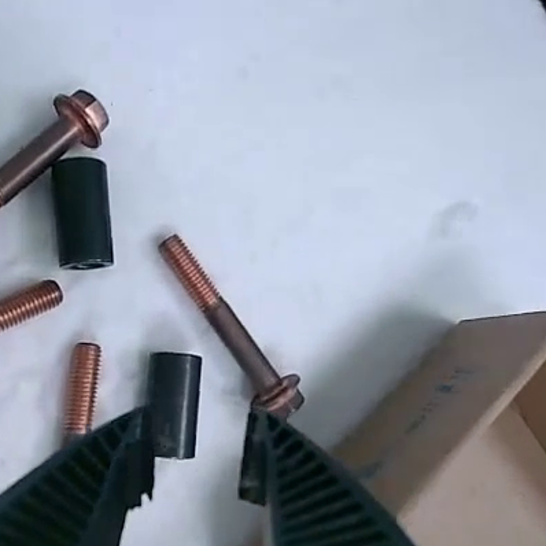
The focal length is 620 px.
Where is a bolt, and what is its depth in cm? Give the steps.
Location: (229, 325)
Edge pixels: (160, 254), (293, 411)
Size in pixels = √((293 - 160)² + (411 - 254)²) = 206 px
Actual size ≈ 7.2 cm
Depth = focal length × actual size / size in pixels = 620 × 7.2 / 206 = 21.7 cm
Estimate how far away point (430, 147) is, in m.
0.27
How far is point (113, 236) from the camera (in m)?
0.21
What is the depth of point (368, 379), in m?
0.25
